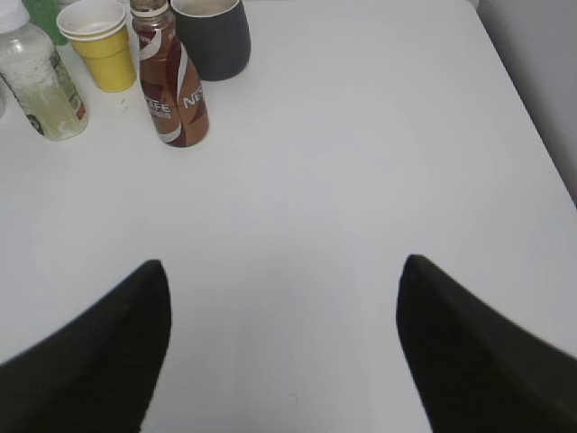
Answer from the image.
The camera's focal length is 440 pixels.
**Someone directly in front of the camera, looking back at it, wants to face the bottle at <169, 77>. Should they turn left or right?**
Right.

**For a person standing where the camera is and facing the same way, which hand, left or right, is farther from the bottle at <169, 77>?**
Right.

